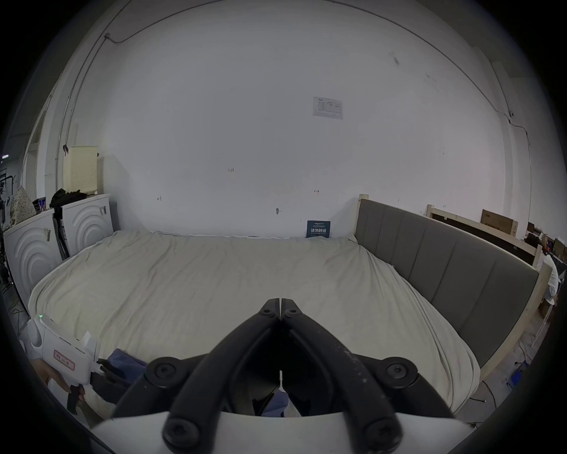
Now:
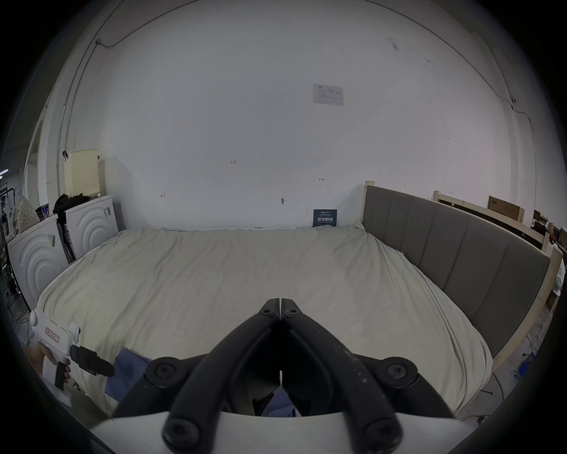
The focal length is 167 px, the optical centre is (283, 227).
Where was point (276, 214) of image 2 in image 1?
[270, 223]
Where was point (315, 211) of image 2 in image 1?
[309, 222]
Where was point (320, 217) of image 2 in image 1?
[313, 228]
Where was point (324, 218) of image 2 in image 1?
[318, 230]
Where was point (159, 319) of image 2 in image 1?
[153, 322]
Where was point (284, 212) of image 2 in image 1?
[278, 222]
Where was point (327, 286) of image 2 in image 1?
[318, 296]
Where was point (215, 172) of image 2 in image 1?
[212, 179]
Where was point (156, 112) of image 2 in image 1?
[158, 115]
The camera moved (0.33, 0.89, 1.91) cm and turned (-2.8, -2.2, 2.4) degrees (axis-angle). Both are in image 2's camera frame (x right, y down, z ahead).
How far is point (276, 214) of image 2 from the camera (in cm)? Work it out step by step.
In image 1: (270, 223)
Lens distortion: small
With the camera's turn undone = (270, 223) rotated by (2.8, 2.2, -2.4) degrees = (276, 215)
Disparity in y = 215 - 214 = 1 px, too small to triangulate
Depth ≈ 120.5 cm
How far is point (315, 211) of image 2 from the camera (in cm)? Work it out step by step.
In image 1: (309, 222)
Lens distortion: small
With the camera's turn undone = (309, 222) rotated by (2.8, 2.2, -2.4) degrees = (315, 213)
Disparity in y = 213 - 211 = 2 px, too small to triangulate
Depth ≈ 120.5 cm
